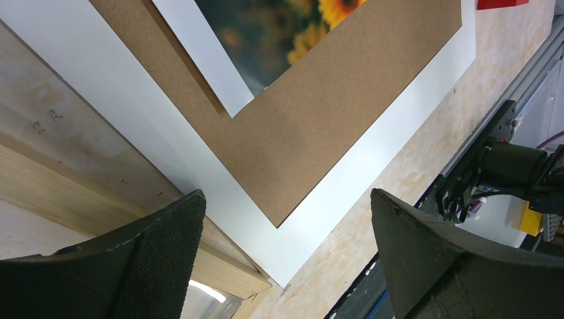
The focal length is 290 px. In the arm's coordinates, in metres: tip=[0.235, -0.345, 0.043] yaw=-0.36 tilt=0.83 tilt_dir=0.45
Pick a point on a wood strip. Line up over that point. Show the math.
Wood strip: at (44, 187)
Going straight down, the gripper lands at: (255, 179)
Offset right in the picture ≈ -0.096 m
Offset up in the picture ≈ 0.022 m (measured in the arm's xy plane; from this camera angle, the point appears below the landing spot)
Picture right, in the arm's axes = (cos(yaw), sin(yaw)) = (cos(-0.36), sin(-0.36)) = (0.936, -0.352)
Picture up, in the arm's axes = (-sin(yaw), cos(yaw)) = (0.352, 0.936)
Move = offset right · picture right + offset up · picture up = -0.096 · (0.936, -0.352) + 0.022 · (0.352, 0.936) = (-0.082, 0.054) m
Goal = tip + move = (0.235, -0.345) + (-0.082, 0.054) = (0.153, -0.291) m
Distance to move = √((-0.082)² + 0.054²) = 0.098 m
Lined up before moving (within 0.02 m)? 0.098 ≥ 0.02, so no
